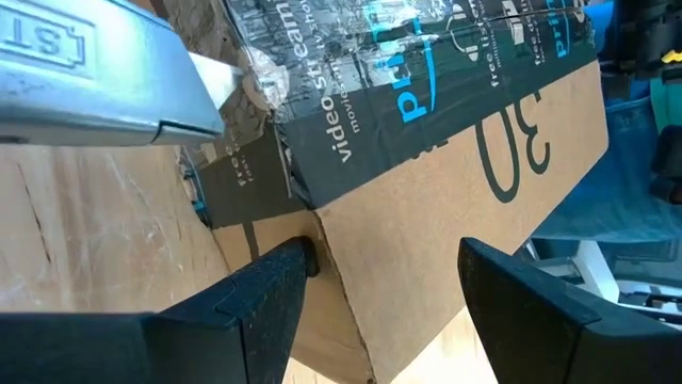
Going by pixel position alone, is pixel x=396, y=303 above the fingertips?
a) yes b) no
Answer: b) no
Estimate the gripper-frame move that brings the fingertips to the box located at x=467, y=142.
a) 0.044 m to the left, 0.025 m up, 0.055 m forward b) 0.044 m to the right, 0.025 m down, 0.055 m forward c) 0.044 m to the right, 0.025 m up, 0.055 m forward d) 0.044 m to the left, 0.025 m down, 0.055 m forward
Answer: c) 0.044 m to the right, 0.025 m up, 0.055 m forward
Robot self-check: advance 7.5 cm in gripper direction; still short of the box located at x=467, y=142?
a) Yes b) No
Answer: b) No
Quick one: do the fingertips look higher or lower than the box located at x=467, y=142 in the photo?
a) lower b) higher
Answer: a) lower
